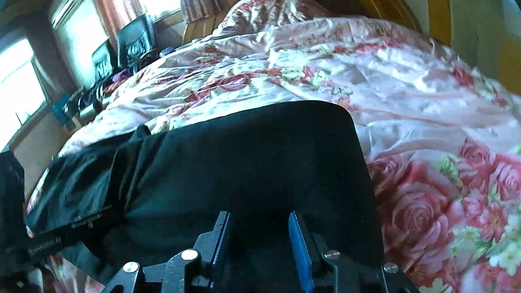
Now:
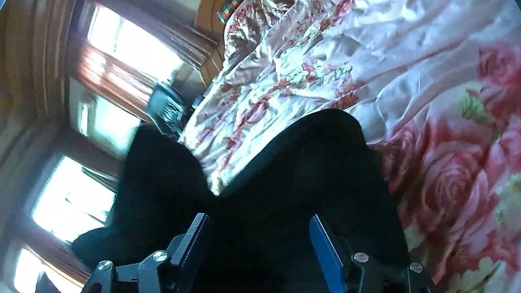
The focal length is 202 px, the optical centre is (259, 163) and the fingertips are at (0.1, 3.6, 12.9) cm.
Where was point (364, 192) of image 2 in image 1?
[352, 188]
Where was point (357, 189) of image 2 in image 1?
[346, 183]
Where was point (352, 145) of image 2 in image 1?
[346, 147]
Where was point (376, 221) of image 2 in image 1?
[358, 217]
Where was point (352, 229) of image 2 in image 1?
[326, 225]
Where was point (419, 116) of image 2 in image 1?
[404, 155]
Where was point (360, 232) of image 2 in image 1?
[334, 230]
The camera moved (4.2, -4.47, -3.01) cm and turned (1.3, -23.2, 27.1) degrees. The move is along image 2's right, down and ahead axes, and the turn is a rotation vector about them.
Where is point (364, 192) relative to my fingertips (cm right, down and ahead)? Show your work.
In image 1: (352, 188)
Lens distortion: large, but it mostly cancels out here
With the camera's turn undone = (352, 188) rotated by (-1.3, 23.2, -27.1) degrees = (483, 117)
Disparity in x = 483 - 364 = 119 px
Pixels from centre = 483 - 259 = 224 px
Depth = (focal length · move right - pixels from centre · move ahead) / disparity = (202 · 4.2 - 224 · (-3.01)) / 119 = (848.4 - (-674.24)) / 119 = 1522.64 / 119 = 12.8 cm
Right of the camera ≈ 7.5 cm
Down from the camera ≈ 2.1 cm
Offset = (right, down, depth) - fingertips = (7.5, 2.1, 12.8) - (0.1, 3.6, 12.9) = (7.4, -1.5, -0.1) cm
Between the fingers? no
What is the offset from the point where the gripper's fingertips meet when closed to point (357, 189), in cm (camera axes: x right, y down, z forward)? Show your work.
In image 1: (346, 183)
Lens distortion: small
With the camera's turn undone = (346, 183) rotated by (-1.3, 23.2, -27.1) degrees = (469, 116)
Disparity in x = 469 - 357 = 112 px
Pixels from centre = 469 - 259 = 210 px
Depth = (focal length · move right - pixels from centre · move ahead) / disparity = (202 · 4.2 - 210 · (-3.01)) / 112 = (848.4 - (-632.1)) / 112 = 1480.5 / 112 = 13.2 cm
Right of the camera ≈ 7.1 cm
Down from the camera ≈ 1.8 cm
Offset = (right, down, depth) - fingertips = (7.1, 1.8, 13.2) - (0.1, 3.6, 12.9) = (7.0, -1.8, 0.3) cm
Between the fingers? no
